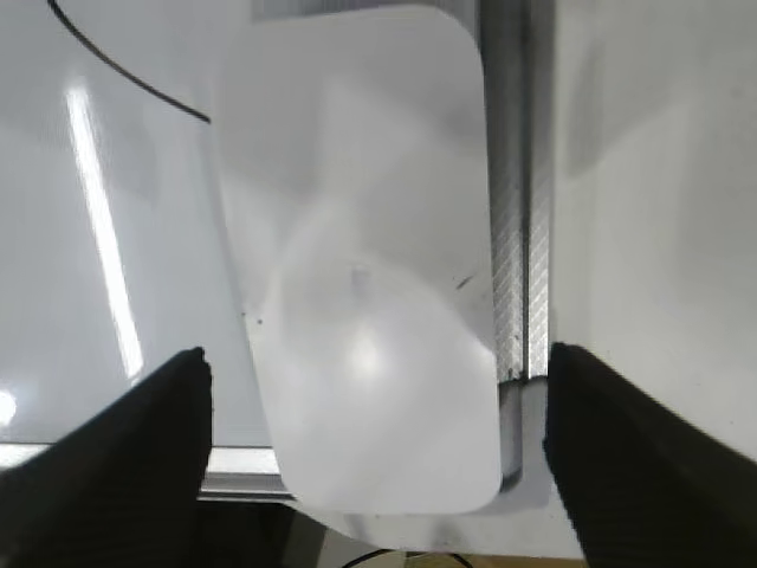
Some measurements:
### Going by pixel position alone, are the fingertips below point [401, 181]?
yes

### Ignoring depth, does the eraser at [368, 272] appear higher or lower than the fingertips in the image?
higher

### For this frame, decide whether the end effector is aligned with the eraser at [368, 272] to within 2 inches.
yes

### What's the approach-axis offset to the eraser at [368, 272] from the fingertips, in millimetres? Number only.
18

